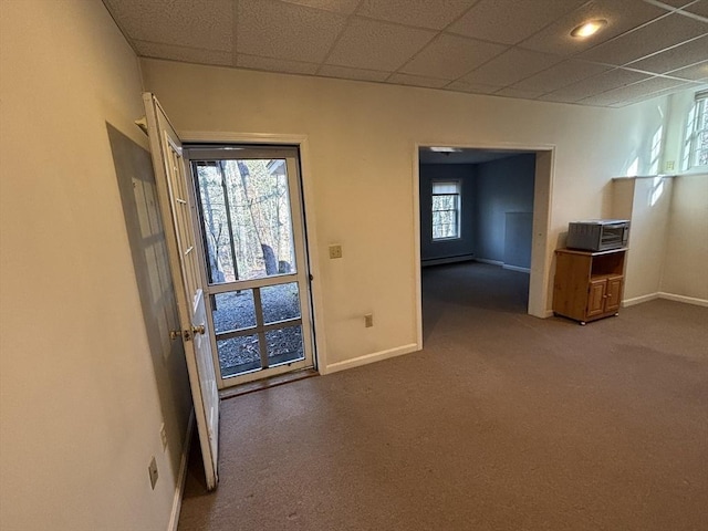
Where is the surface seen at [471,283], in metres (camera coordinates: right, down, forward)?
(2.23, 0.35, 5.86)

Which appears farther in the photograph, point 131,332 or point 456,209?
point 456,209

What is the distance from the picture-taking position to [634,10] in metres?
1.78

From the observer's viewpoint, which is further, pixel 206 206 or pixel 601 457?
pixel 206 206

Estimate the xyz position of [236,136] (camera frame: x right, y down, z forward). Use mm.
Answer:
(-867, -949, 2277)

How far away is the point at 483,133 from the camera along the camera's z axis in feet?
10.2

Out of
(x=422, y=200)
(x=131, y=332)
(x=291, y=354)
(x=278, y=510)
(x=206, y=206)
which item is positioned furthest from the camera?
(x=422, y=200)

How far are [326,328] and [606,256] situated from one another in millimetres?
3624

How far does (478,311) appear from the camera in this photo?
4.31 m

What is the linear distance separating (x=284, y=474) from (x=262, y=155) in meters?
2.24

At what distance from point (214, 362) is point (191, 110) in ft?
6.35

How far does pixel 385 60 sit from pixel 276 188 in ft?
4.18

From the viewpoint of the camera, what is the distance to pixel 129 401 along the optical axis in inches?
47.5

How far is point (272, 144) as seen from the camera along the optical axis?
8.03ft

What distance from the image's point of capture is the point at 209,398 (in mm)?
1968

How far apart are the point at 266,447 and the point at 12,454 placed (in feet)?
5.29

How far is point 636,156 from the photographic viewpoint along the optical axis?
13.1 feet

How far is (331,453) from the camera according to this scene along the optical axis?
1.94m

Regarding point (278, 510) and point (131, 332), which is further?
point (278, 510)

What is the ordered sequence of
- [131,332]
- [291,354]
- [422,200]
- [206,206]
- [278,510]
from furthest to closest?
[422,200] → [291,354] → [206,206] → [278,510] → [131,332]

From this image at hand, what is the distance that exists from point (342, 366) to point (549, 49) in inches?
117

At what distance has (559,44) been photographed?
6.98 ft

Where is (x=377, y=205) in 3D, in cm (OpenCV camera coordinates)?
(22, -55, 282)
